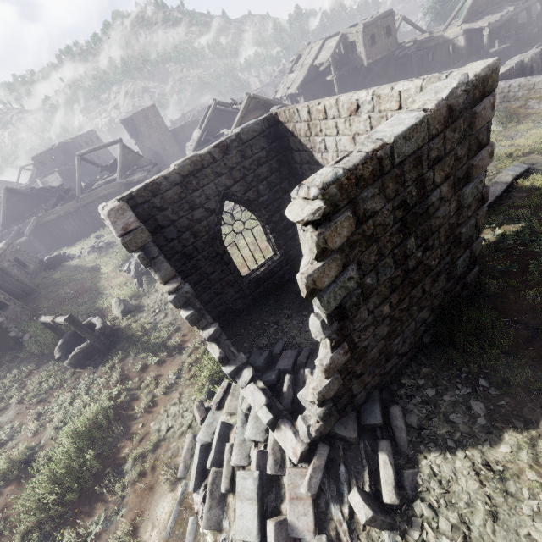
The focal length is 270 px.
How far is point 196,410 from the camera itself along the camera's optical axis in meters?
6.81

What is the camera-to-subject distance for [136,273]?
14805 mm

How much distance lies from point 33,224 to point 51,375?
22.5 metres

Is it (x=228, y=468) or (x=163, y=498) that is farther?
(x=163, y=498)

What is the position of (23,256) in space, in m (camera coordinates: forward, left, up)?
(17.58, 16.07, 0.96)

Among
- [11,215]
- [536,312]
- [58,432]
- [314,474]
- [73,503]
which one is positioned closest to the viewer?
[314,474]

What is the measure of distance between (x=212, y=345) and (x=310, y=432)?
2909 millimetres

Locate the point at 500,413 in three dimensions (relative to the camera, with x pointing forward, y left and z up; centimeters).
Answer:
(477, -404, -251)

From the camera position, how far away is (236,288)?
9633 mm

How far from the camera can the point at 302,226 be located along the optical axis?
338 cm

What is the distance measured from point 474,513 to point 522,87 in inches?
798

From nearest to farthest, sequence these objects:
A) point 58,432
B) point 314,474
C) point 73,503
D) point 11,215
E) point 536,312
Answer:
point 314,474, point 536,312, point 73,503, point 58,432, point 11,215

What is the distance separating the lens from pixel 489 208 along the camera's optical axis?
339 inches

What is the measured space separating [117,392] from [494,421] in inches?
376

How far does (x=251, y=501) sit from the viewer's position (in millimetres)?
4637

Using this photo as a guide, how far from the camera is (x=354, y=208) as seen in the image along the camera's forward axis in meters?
3.39

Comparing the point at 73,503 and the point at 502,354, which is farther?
the point at 73,503

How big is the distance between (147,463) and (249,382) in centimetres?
323

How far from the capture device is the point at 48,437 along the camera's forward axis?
25.4 feet

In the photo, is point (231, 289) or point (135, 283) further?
point (135, 283)

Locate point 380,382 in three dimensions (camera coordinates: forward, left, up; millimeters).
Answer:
(5621, -2275, -2310)

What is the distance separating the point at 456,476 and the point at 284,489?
2833 mm

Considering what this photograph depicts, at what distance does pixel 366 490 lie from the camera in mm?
4523
